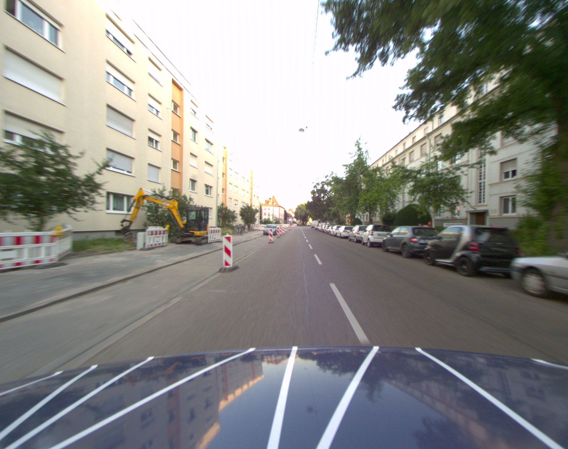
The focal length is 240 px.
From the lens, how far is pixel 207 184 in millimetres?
29971

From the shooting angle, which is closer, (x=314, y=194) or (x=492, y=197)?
(x=492, y=197)

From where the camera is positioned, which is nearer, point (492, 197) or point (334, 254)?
point (334, 254)

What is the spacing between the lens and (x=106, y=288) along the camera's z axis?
6135 mm

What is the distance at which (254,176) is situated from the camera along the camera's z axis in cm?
6230

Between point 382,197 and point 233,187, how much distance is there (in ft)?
94.2

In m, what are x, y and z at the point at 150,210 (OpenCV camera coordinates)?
(-10.65, -1.12, 19.88)

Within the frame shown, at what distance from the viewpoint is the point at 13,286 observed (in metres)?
6.18

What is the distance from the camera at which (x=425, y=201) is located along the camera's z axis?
16.5m

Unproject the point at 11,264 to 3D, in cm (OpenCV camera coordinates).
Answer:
(-860, 128, 803)

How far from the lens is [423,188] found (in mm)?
17863

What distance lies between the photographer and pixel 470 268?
654cm

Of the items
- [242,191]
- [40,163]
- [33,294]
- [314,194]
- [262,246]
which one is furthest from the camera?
[314,194]

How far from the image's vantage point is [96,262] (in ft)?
31.6

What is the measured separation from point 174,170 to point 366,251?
63.9ft

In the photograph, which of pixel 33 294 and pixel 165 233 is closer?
pixel 33 294

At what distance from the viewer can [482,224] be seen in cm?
2294

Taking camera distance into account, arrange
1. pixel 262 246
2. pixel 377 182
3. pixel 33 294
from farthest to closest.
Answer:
pixel 377 182
pixel 262 246
pixel 33 294

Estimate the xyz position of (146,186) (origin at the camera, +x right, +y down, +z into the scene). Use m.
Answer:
(-10.68, -2.95, 19.36)

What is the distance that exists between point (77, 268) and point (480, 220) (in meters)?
30.8

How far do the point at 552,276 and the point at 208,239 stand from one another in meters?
16.5

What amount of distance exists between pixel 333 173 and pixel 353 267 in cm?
5095

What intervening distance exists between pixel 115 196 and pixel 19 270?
37.4 ft
